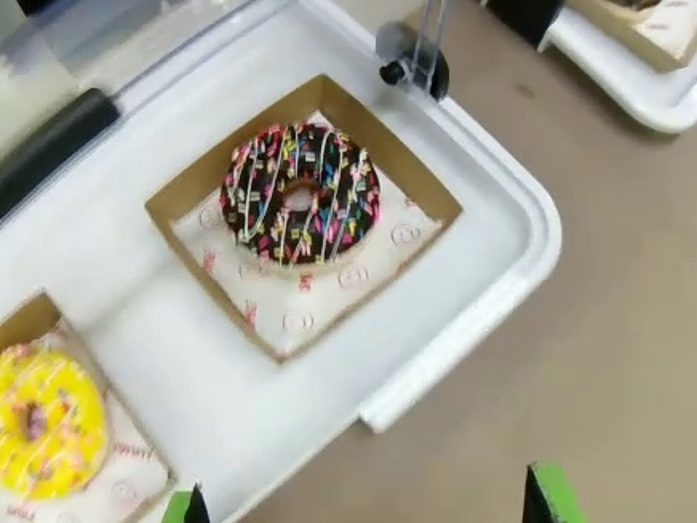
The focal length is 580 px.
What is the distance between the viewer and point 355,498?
320 millimetres

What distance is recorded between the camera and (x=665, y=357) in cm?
35.2

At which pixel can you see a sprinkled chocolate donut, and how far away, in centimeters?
(299, 194), 33.7 centimeters

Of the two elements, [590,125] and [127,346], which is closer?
[127,346]

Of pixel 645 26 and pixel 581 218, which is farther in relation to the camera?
pixel 645 26

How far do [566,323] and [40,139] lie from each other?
1.037 ft

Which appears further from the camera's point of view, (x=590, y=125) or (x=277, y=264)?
(x=590, y=125)

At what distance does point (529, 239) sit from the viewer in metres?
0.34

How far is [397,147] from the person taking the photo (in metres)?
0.35

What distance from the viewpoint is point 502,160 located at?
0.35 metres

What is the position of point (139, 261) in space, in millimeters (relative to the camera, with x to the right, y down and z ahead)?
(-131, -2, 350)

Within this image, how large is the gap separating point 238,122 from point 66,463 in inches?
9.45

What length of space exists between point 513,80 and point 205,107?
0.728 feet

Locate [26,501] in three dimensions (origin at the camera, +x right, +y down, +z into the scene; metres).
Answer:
(-0.203, 0.146, 0.302)

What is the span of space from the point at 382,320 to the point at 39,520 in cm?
25.1

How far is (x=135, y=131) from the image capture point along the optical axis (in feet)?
1.23

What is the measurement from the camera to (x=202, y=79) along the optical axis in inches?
15.27

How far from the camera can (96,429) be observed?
29.2 cm

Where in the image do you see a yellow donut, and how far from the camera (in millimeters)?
(35, 419), 291 millimeters
